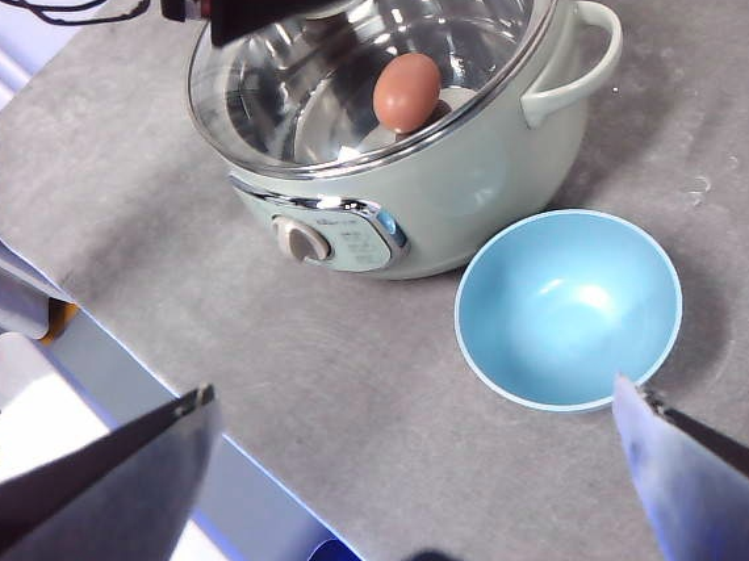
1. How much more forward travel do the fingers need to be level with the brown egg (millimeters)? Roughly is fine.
298 millimeters
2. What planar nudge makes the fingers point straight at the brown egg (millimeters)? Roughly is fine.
8 millimeters left; 51 millimeters up
